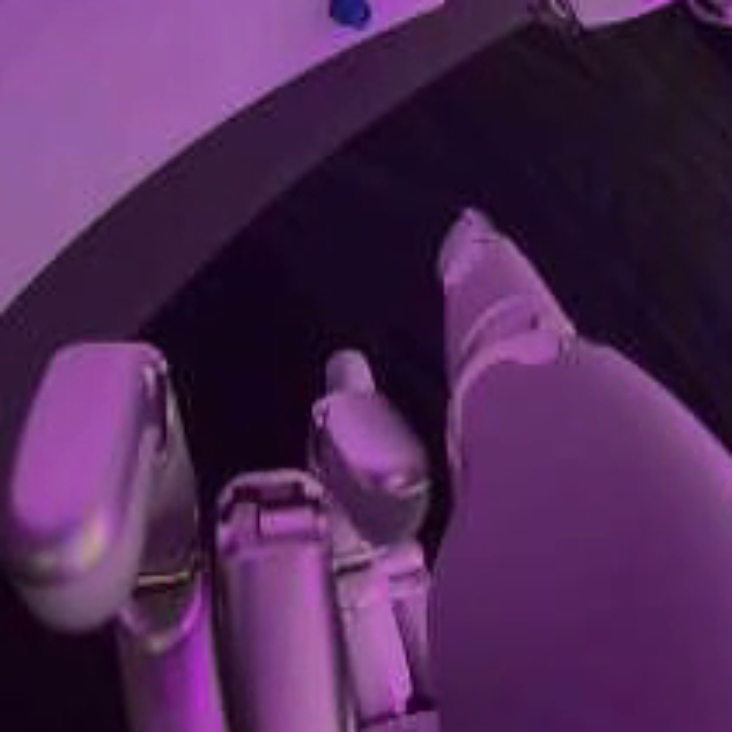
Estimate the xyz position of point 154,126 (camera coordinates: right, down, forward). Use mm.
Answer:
(-108, -95, 218)

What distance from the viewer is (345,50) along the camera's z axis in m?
0.326

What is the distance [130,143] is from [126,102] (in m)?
0.021

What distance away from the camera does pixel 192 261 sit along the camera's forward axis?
32.6 cm

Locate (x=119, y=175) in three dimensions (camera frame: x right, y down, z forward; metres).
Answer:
(-0.124, -0.076, 0.216)

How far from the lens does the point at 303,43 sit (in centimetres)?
27.6

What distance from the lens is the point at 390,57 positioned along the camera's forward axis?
0.395 metres

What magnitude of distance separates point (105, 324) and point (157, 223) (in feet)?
0.190

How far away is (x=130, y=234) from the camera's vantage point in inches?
9.96

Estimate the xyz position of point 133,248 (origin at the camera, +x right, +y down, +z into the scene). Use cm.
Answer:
(-13.8, -5.6, 26.3)

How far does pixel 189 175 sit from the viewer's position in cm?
27.0

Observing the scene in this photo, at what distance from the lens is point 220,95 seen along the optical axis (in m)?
0.246

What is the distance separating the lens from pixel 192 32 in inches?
7.86

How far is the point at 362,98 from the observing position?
1.351ft
